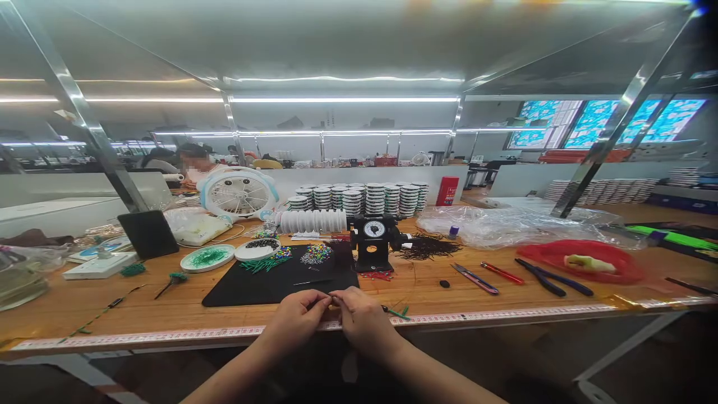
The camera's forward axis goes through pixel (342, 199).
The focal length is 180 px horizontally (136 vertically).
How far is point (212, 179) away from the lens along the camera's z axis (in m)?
0.613

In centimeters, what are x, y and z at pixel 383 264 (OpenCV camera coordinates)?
(10.0, 21.1, 42.9)

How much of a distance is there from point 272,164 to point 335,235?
6.865 ft

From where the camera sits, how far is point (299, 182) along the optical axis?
2.681 ft

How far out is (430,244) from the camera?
0.538m

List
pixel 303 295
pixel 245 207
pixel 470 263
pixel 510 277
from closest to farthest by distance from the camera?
pixel 303 295, pixel 510 277, pixel 470 263, pixel 245 207

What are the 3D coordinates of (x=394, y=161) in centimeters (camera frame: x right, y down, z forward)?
(95.9, -90.9, 324.7)

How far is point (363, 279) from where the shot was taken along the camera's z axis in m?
0.390

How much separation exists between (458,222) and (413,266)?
11.38 inches

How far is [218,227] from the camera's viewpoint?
0.610 meters

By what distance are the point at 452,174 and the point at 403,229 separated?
17.85 inches

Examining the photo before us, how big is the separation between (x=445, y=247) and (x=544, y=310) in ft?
0.751

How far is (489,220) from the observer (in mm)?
505

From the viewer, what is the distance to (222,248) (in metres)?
0.520

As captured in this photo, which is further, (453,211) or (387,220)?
(453,211)

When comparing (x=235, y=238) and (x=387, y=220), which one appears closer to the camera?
(x=387, y=220)

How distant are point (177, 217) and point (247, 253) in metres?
0.360

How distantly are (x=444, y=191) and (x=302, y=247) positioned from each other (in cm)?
69.3

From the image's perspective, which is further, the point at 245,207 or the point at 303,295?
the point at 245,207

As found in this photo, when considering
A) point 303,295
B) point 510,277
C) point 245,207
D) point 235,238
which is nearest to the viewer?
point 303,295

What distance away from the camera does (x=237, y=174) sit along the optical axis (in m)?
0.645

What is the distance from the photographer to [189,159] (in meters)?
1.302

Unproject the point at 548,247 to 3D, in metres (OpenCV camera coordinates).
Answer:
(0.559, 0.174, 0.474)
